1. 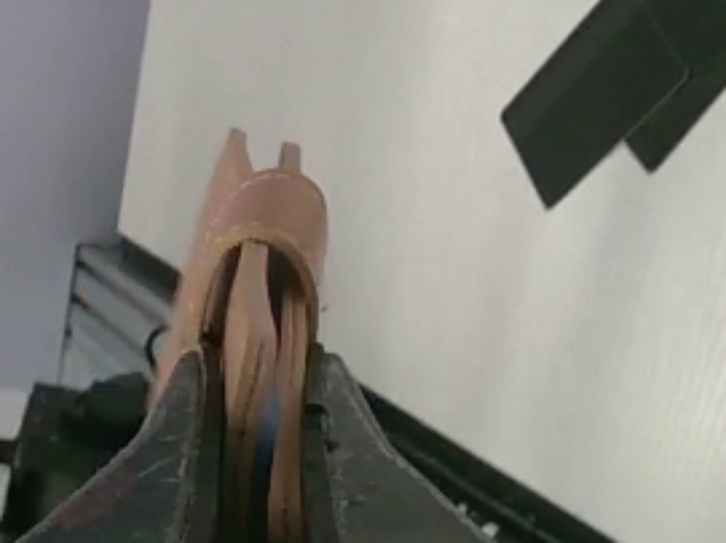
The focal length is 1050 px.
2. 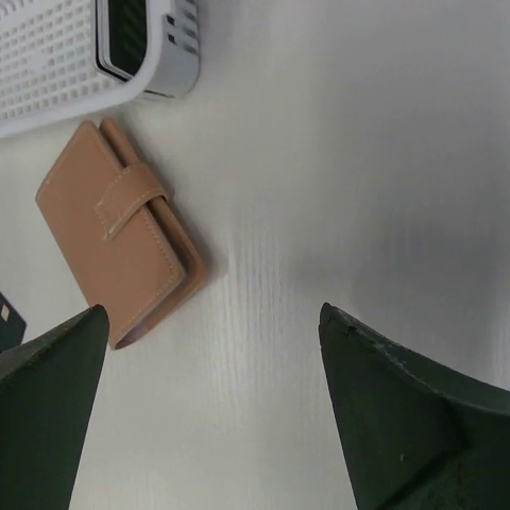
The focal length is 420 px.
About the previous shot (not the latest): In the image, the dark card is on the right.
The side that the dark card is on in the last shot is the left.
